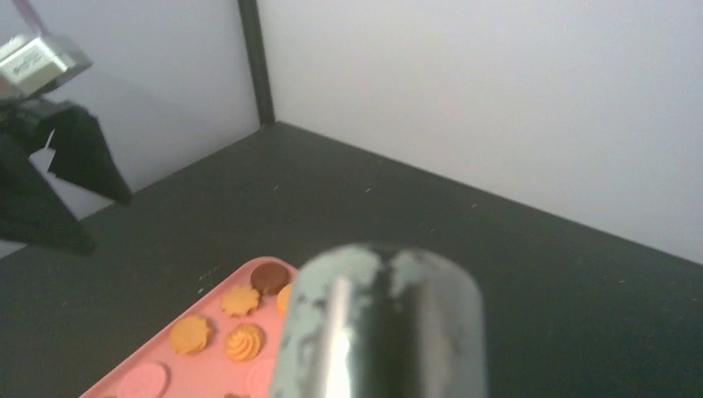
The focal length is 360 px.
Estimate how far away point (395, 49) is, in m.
0.584
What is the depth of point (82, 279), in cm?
46.1
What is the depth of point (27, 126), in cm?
25.9
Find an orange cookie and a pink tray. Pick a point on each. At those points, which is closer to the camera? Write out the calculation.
Orange cookie: at (238, 304), depth ~ 40.4 cm
Pink tray: at (206, 376), depth ~ 35.0 cm
Depths: 35.0 < 40.4
Closer to the camera: pink tray
